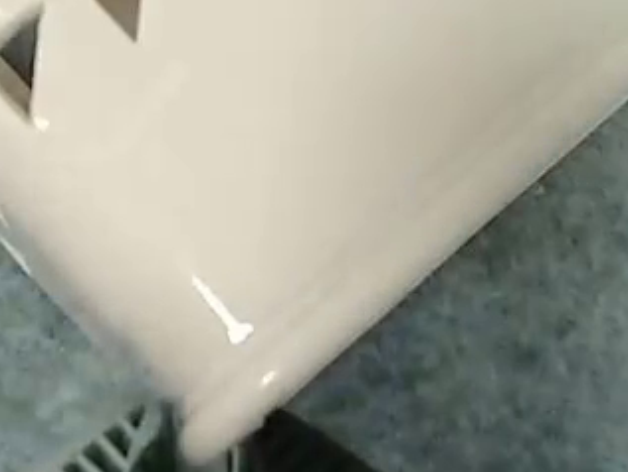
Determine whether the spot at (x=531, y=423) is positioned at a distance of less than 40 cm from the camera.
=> yes
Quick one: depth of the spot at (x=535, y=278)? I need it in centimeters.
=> 18.6 cm
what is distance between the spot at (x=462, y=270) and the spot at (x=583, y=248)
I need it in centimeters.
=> 2.6 cm
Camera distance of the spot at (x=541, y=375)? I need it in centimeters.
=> 18.2 cm
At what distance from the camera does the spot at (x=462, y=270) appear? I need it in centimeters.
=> 18.5 cm
